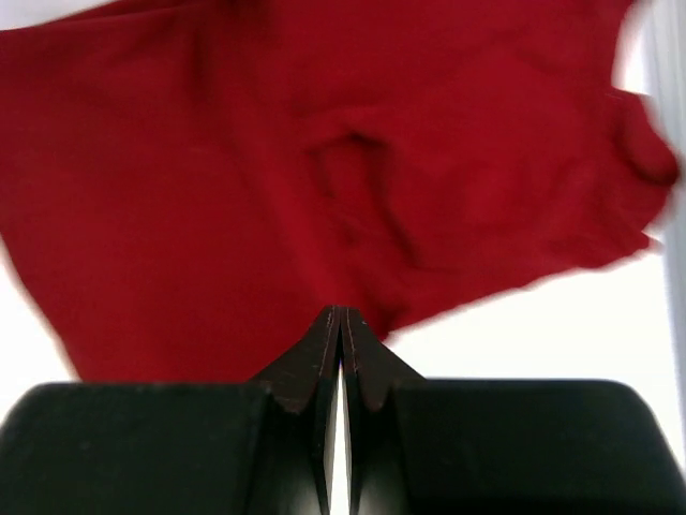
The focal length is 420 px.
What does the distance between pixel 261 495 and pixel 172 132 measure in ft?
0.785

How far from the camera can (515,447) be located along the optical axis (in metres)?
0.031

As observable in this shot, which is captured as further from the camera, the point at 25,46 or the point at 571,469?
the point at 25,46

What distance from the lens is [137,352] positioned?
0.253m

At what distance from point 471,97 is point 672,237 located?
0.786 ft

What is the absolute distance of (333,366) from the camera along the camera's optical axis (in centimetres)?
9.2

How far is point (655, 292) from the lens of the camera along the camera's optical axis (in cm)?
37.0

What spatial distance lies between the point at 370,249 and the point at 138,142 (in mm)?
153

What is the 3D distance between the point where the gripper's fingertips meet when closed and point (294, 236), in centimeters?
12.6

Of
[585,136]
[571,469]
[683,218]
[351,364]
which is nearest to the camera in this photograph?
[571,469]

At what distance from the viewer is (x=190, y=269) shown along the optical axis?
25.3 cm

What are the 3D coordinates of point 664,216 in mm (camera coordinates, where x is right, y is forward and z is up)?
(266, 341, 32)

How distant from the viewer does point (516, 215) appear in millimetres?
301

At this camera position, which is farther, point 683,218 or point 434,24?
point 683,218

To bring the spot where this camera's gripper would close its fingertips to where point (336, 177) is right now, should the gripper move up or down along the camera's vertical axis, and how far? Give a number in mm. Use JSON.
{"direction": "up", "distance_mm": 70}

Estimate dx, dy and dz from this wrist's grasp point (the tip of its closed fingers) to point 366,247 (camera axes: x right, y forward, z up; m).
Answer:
(0.018, 0.133, 0.026)

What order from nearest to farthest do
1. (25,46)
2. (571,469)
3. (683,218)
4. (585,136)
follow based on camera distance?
1. (571,469)
2. (25,46)
3. (585,136)
4. (683,218)

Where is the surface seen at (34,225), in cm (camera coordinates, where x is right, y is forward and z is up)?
(-16.6, 22.8, 1.6)

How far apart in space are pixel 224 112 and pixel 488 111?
17.2 centimetres

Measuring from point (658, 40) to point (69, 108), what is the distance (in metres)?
0.417

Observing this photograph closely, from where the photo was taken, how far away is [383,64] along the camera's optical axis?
10.38 inches

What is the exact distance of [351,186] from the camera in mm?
270

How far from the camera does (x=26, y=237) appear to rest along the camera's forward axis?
0.746ft

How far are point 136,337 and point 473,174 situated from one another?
239 millimetres

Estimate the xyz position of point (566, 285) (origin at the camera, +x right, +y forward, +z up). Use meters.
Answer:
(0.186, 0.343, -0.025)

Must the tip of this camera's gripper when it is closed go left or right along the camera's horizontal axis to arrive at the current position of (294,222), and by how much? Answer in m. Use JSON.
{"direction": "left", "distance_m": 0.028}
